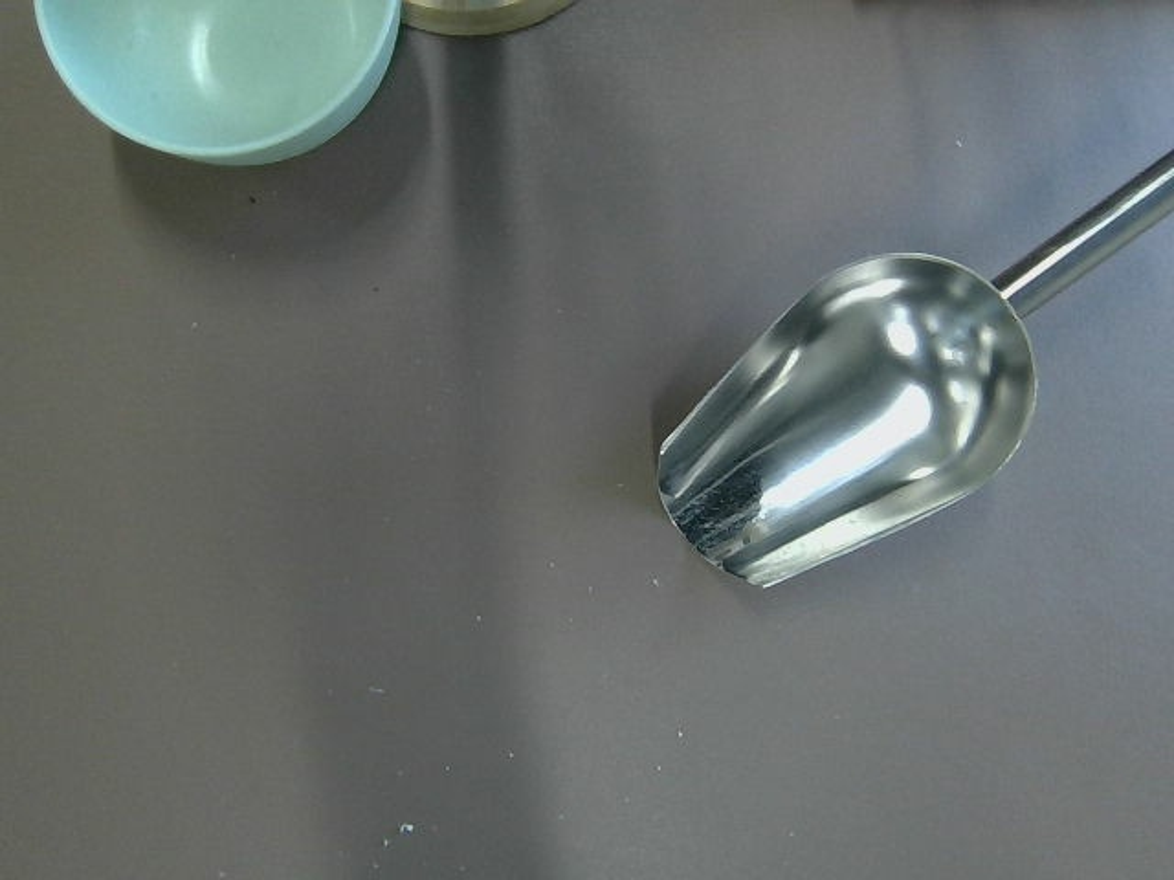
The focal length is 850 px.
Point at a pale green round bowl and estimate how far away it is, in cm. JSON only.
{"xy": [215, 68], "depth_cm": 35.9}
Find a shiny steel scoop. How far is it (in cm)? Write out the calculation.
Position in the image: (852, 426)
Edges: (881, 256), (991, 476)
Size in pixels = √((991 − 881)² + (476 − 256)²) = 246 px
Real size ≈ 9.6 cm
Depth = focal length × real size ÷ size in pixels = 850 × 9.6 ÷ 246 = 33.2 cm
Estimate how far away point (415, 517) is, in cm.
35.7
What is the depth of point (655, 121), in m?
0.364
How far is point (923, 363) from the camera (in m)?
0.330
